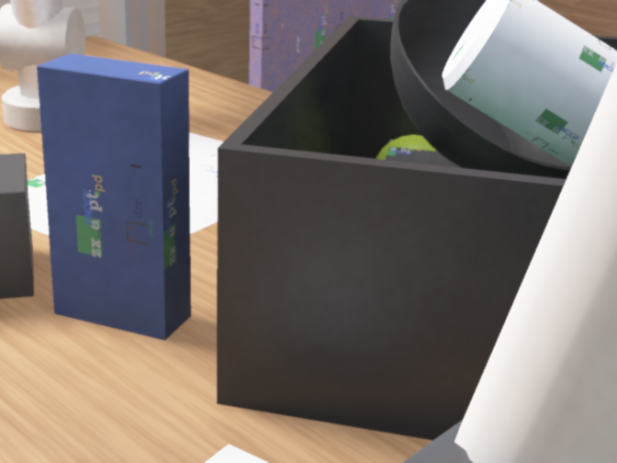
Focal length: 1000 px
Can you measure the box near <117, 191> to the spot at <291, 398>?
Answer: 182 mm
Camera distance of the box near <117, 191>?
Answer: 665 mm
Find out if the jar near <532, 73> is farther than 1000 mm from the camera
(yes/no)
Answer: No
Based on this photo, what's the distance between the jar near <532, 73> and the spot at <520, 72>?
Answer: 8 mm
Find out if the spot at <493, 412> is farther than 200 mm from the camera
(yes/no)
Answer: Yes
